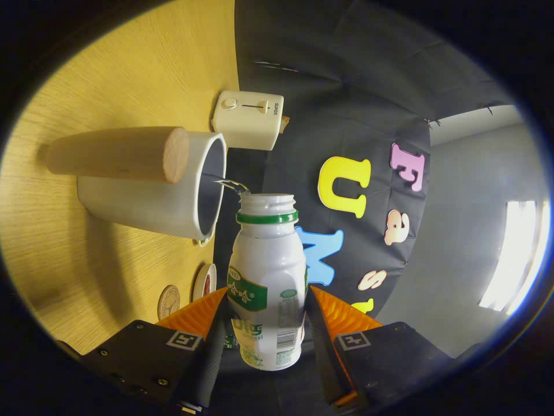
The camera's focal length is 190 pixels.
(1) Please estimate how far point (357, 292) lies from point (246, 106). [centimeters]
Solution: About 133cm apart.
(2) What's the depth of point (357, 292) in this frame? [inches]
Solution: Point (357, 292) sits about 43in away.
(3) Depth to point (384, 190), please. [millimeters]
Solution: Roughly 1122mm.
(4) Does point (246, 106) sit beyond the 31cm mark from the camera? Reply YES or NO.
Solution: YES.
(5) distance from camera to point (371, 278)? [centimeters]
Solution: Close to 111cm.
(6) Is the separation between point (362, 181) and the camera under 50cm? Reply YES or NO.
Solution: NO.
